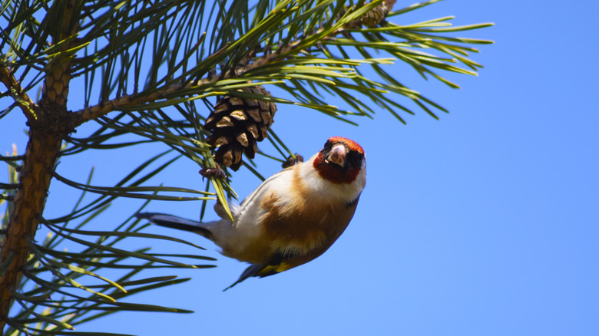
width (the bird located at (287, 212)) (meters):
0.049
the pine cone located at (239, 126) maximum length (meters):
0.039
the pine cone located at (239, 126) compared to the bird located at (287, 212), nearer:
pine cone
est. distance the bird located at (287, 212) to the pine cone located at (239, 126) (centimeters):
8.7
